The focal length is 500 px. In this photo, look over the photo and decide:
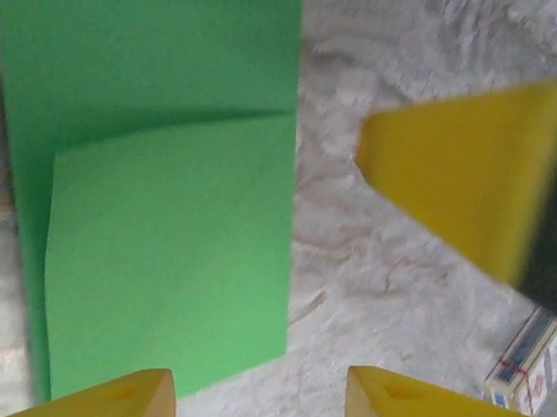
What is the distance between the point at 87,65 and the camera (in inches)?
5.13

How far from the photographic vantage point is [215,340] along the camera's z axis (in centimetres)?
18.1

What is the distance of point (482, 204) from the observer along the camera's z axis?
0.086m

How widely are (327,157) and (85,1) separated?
10.5 centimetres

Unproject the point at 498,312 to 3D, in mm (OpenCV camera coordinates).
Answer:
(144, 68, 336)

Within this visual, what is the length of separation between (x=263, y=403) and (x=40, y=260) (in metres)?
0.114

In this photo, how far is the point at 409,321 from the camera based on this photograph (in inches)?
10.42

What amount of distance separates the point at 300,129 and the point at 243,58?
0.036m

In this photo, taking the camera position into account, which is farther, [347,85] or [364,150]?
[347,85]

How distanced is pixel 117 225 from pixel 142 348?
4.3 cm

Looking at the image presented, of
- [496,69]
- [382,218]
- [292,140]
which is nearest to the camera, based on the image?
[292,140]

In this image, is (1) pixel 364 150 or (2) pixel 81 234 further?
(2) pixel 81 234

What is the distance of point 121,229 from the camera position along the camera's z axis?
0.482 feet

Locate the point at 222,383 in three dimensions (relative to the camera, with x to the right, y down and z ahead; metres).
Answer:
(-0.021, 0.065, 0.187)

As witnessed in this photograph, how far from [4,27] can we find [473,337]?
30.1 centimetres

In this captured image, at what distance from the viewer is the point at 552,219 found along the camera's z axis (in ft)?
0.269

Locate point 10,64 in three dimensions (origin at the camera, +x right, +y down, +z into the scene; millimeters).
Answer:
(-65, -35, 118)

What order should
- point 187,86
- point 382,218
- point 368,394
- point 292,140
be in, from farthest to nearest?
1. point 382,218
2. point 292,140
3. point 187,86
4. point 368,394

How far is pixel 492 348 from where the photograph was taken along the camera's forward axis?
0.341 meters

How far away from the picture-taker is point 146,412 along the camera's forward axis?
0.072m

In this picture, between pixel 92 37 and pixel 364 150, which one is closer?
pixel 364 150

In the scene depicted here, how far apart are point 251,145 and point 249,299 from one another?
0.189 ft

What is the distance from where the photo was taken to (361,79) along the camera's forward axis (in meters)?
0.201
